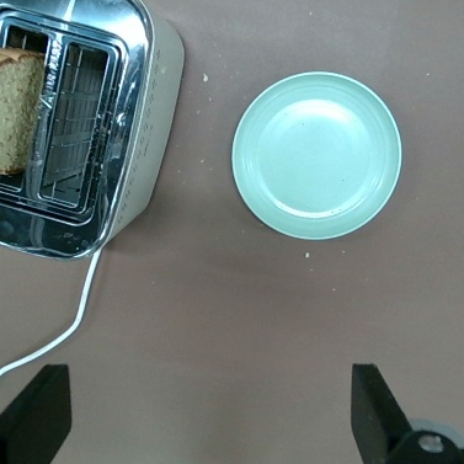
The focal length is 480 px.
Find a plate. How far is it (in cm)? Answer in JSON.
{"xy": [316, 142], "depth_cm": 57.6}
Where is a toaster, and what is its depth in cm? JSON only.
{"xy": [113, 58], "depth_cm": 39.4}
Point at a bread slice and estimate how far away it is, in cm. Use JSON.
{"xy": [1, 86], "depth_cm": 37.5}
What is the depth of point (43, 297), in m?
0.633
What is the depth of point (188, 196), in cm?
60.0
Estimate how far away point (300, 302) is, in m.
0.620
